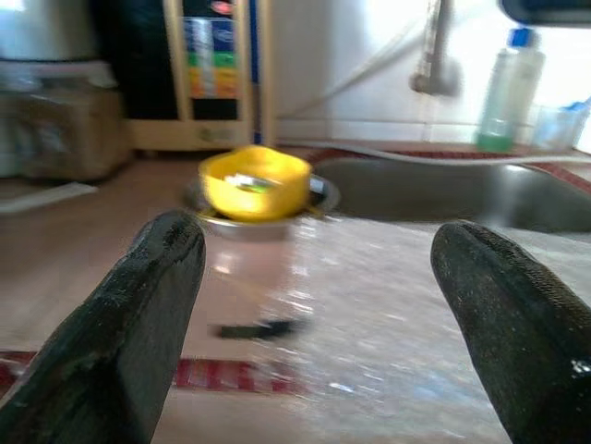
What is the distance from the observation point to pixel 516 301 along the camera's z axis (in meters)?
0.068

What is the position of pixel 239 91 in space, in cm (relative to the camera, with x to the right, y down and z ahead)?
(-8.2, -18.0, 52.5)

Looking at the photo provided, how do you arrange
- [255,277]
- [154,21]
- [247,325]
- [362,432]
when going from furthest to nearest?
[154,21]
[255,277]
[247,325]
[362,432]

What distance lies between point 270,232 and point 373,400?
7.06 inches

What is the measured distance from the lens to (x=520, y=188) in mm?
636

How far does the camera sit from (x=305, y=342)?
0.749ft

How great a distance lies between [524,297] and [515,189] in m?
0.666

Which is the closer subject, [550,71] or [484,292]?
[484,292]

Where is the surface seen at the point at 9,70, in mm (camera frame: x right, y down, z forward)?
(-322, -166, 417)

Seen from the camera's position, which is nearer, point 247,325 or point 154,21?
point 247,325

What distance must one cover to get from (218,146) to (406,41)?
1.236 ft

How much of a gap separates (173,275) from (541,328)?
6.9 cm

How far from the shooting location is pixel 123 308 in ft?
0.206

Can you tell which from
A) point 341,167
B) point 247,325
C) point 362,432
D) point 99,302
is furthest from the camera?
point 341,167

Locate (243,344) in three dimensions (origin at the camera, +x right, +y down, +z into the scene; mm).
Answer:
(-36, 82, 245)

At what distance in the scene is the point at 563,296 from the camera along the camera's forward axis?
0.216 feet

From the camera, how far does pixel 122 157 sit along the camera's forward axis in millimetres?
515

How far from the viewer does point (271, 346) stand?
242 mm

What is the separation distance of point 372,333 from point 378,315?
0.047 ft

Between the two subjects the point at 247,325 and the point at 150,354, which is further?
the point at 247,325

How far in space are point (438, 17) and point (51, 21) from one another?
55.2cm

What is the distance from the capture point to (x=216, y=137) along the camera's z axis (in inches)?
21.71

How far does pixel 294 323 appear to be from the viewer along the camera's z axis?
0.789 ft
